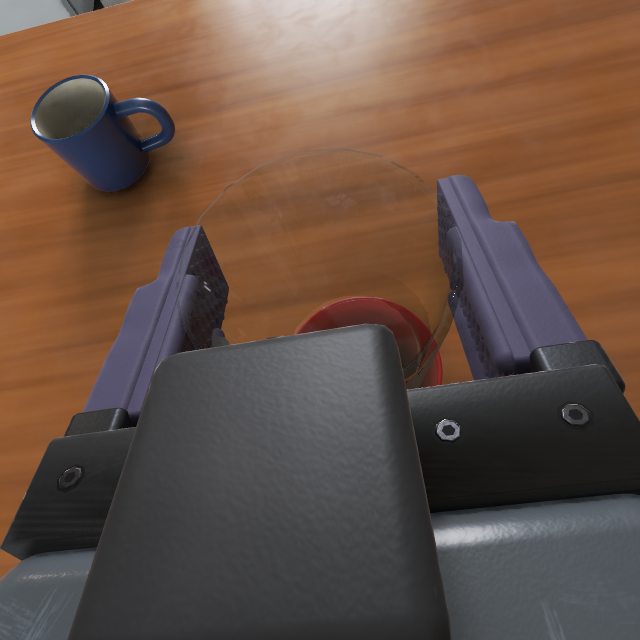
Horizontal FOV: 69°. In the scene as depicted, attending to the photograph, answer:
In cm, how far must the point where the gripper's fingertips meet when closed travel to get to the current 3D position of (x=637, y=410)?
24.1

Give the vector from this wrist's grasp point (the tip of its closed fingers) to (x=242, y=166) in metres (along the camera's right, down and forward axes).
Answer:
(-0.068, -0.105, 0.242)

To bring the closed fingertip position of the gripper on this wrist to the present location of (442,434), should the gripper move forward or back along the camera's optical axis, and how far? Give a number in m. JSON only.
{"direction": "back", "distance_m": 0.088}

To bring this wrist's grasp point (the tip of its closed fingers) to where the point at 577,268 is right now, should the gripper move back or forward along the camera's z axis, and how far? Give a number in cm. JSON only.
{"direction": "forward", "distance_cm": 15.9}

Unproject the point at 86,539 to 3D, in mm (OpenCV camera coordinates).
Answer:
(-34, 32, 67)

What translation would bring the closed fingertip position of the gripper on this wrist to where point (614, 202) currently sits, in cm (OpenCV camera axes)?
(20.7, -5.6, 17.1)

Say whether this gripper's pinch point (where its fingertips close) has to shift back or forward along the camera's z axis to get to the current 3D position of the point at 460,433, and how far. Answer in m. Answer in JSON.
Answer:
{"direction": "back", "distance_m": 0.089}

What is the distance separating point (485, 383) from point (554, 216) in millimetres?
307

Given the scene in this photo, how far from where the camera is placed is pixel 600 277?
1.018 ft

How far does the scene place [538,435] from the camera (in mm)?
65

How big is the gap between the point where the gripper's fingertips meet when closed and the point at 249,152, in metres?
0.28

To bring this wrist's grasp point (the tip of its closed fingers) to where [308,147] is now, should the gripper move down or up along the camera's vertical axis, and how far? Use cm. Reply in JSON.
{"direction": "up", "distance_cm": 11.9}

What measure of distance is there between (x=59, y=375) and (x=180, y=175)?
194 millimetres

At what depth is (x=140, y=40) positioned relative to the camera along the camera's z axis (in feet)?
1.57

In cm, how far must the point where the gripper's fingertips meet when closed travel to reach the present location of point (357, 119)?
27.9

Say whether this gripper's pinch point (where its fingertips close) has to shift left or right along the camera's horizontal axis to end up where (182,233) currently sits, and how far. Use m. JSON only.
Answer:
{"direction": "left", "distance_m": 0.045}

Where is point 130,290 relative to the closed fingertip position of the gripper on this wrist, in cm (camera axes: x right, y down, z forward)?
(-15.5, 0.4, 21.9)

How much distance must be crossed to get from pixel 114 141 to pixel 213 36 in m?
0.18

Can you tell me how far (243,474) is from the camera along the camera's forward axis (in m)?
0.04

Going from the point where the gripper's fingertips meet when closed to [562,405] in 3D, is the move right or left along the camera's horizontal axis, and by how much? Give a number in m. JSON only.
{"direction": "right", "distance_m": 0.034}
